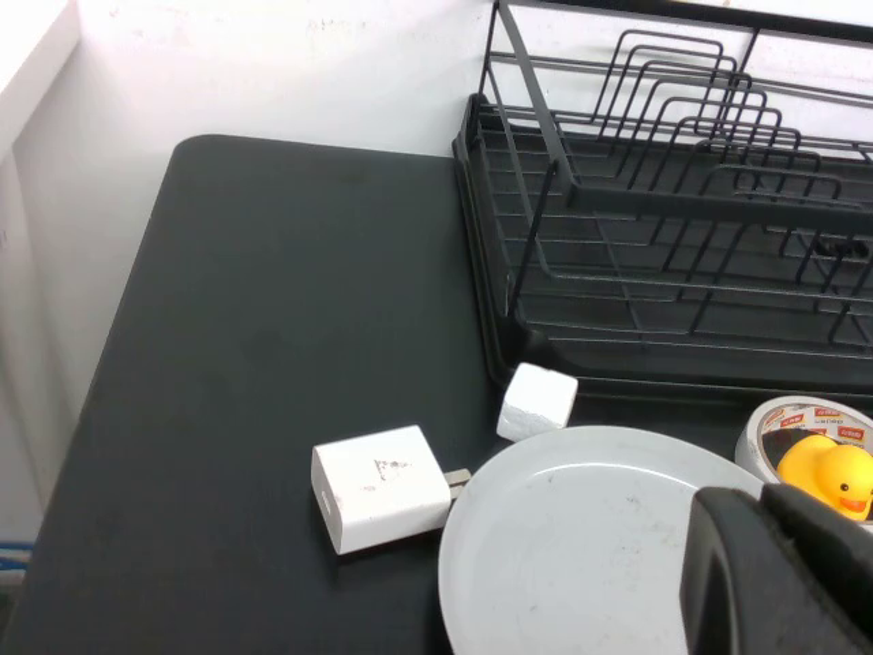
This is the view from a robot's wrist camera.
- In the real world, how wide is the charger at x=383, y=490 in inches?
- 2.3 in
- In this image, is the white cube at x=540, y=395 narrower than 0.9 in?
- No
- Please determine how far apart the plate at x=562, y=549 and the rack at x=671, y=242 are. Report lengths in inches.
- 11.7 in
- What's the camera depth reading for the charger at x=383, y=490 in inches?
- 14.7 in
